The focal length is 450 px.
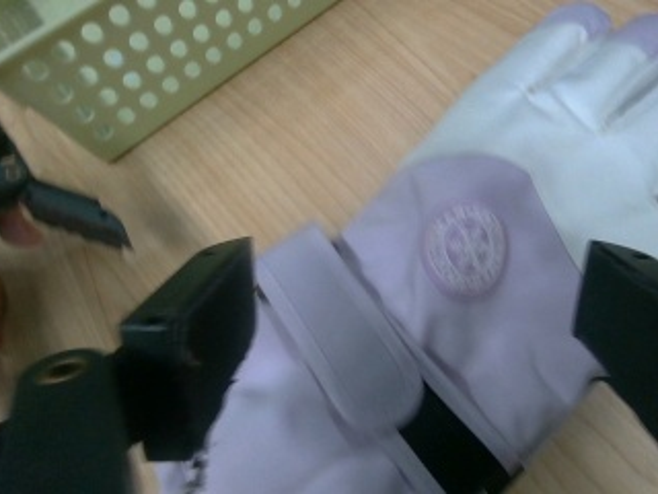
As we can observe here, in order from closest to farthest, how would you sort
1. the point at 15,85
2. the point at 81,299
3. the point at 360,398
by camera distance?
the point at 360,398 < the point at 15,85 < the point at 81,299

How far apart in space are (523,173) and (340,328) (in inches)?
3.13

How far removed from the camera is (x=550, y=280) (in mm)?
137

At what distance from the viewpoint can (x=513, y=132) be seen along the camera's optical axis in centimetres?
15.1

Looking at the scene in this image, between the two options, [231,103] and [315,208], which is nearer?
[315,208]

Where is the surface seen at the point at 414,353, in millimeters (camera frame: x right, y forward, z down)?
(26, 131, 32)

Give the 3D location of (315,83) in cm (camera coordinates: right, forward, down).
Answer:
(-0.7, 26.9, -9.8)

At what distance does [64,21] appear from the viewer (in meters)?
0.206

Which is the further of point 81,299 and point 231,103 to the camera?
point 231,103

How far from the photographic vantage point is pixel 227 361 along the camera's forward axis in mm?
83

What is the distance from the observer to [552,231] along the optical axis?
0.140 meters

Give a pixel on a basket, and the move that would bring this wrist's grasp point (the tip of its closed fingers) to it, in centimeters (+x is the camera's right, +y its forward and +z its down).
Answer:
[142,62], offset (-11.6, 13.1, -10.2)

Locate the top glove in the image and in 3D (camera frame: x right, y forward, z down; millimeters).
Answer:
(513, 206), at (61, 142, -13)

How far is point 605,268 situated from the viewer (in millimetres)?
80

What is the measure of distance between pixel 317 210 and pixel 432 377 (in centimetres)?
12.4

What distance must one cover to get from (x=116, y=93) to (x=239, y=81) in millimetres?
71

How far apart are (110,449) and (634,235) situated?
0.479ft

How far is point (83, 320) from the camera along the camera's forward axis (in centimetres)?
23.8

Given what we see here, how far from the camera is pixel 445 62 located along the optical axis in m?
0.255
